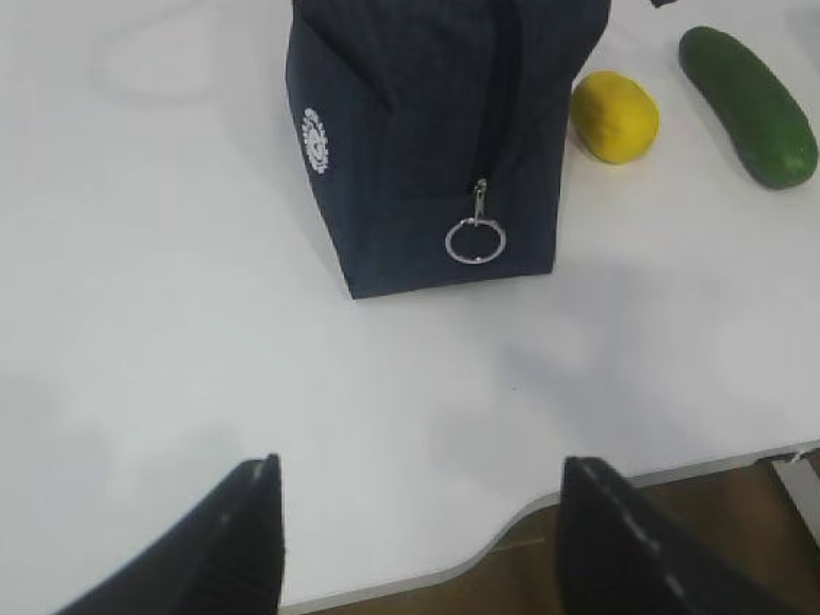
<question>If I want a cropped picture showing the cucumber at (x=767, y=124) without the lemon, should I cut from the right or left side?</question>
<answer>Left.</answer>
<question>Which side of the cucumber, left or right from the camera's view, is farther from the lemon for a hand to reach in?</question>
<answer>Right.</answer>
